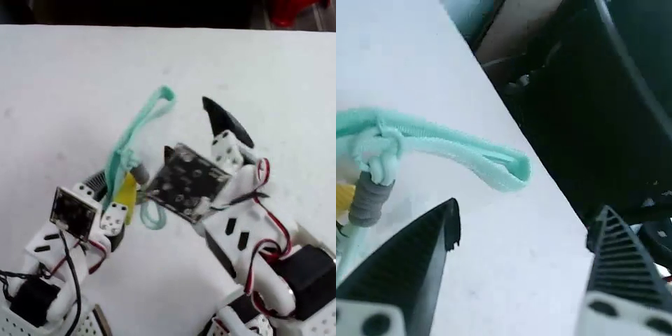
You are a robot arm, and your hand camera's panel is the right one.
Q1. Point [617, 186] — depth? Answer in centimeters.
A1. about 71.9 centimeters

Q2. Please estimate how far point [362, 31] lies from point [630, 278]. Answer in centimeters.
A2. about 50.5 centimeters

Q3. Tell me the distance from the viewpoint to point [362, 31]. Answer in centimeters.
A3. about 46.7 centimeters

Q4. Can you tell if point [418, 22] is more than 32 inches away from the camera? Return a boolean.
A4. false

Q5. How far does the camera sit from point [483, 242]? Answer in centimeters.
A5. about 39.7 centimeters

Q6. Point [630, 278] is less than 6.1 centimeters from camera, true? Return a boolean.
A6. false

